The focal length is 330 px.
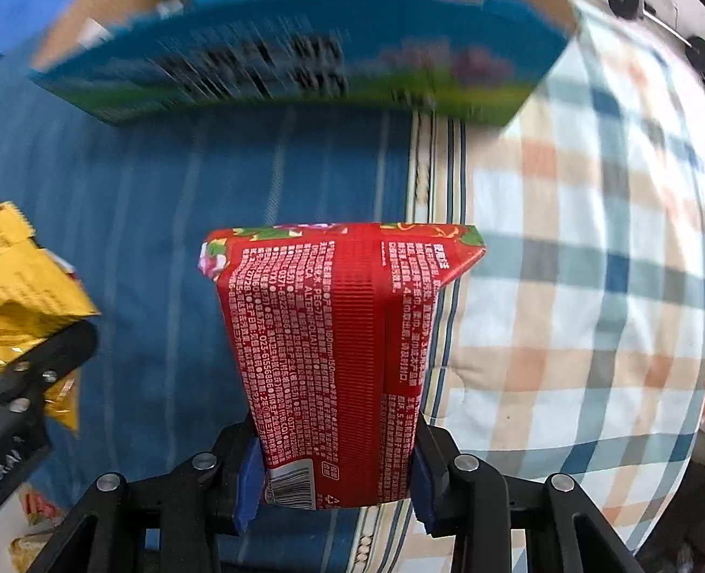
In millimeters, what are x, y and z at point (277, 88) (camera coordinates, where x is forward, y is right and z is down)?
(196, -49, -137)

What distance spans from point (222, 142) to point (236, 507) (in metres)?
0.236

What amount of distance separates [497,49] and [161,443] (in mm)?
348

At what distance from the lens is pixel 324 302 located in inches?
2.80

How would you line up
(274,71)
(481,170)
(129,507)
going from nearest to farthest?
(129,507)
(274,71)
(481,170)

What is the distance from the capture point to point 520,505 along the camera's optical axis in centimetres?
6.1

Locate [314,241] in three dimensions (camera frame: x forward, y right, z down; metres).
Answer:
(0.083, -0.009, -0.011)

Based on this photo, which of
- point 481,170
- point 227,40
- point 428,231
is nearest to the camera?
point 428,231

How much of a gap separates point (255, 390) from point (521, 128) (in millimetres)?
247

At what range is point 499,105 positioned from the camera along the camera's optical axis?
0.592 feet

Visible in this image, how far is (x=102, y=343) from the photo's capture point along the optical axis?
21.9cm

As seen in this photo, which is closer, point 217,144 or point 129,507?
point 129,507

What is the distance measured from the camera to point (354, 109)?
0.708ft

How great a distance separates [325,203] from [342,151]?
0.040 meters

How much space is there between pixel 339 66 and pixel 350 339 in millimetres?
172

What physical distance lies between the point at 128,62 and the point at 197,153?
0.095 metres

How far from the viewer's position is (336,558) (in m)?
0.201

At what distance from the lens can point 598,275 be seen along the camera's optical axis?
200mm

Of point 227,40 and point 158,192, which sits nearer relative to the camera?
point 227,40

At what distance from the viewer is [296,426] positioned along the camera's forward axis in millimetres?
82

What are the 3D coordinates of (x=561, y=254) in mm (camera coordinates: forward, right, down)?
(203, 149, -26)

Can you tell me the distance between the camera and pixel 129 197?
8.76 inches

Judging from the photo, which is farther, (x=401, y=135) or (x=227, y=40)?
(x=401, y=135)
